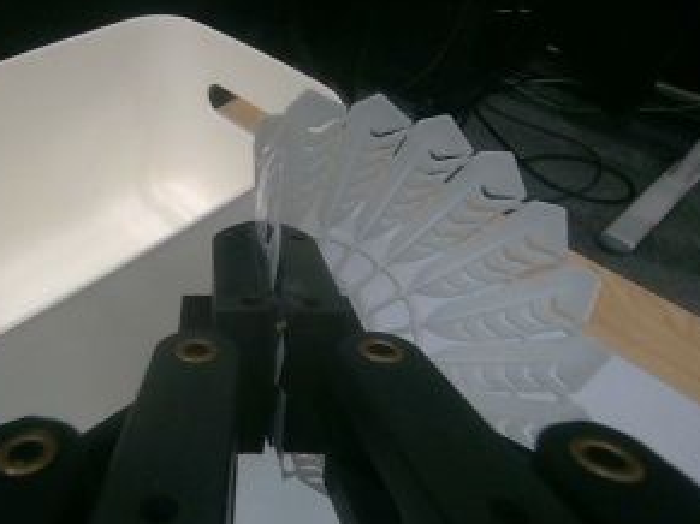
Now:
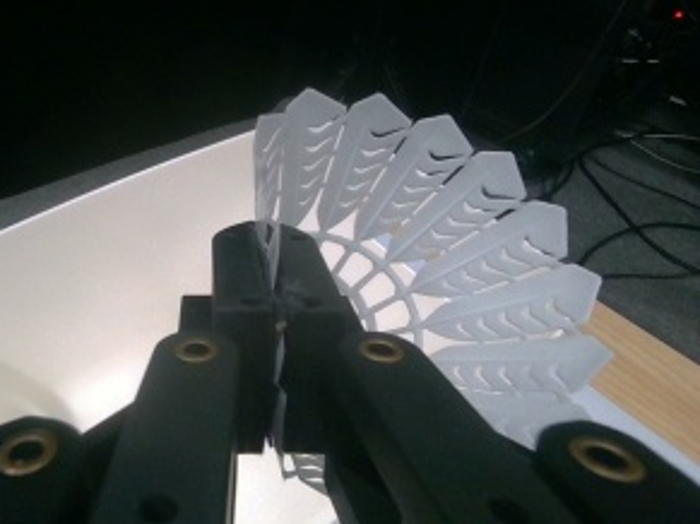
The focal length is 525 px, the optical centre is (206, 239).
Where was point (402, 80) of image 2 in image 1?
[306, 38]
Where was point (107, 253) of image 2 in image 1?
out of view
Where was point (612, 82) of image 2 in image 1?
[492, 32]
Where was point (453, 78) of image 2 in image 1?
[352, 34]
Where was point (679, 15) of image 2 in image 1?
out of view
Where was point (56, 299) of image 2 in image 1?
out of view
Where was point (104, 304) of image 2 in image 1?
out of view
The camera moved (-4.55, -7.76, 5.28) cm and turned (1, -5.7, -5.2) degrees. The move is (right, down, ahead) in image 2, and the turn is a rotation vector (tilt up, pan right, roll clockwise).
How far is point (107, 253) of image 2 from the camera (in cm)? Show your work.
In image 1: out of view, so can't triangulate
Depth by eye ≈ 29.5 cm
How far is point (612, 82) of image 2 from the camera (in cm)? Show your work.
In image 1: (492, 32)
Lens distortion: small
Without the rotation = (492, 32) rotated by (-1, 5.7, 5.2) degrees = (580, 60)
Parallax in x = 580 - 612 = -32 px
Pixels from centre = 580 - 206 = 374 px
Depth = (focal length * move right - pixels from centre * move ahead) / parallax = (525 * (-4.55) - 374 * 5.28) / (-32) = (-2388.75 - 1974.72) / (-32) = -4363.47 / (-32) = 136.4 cm
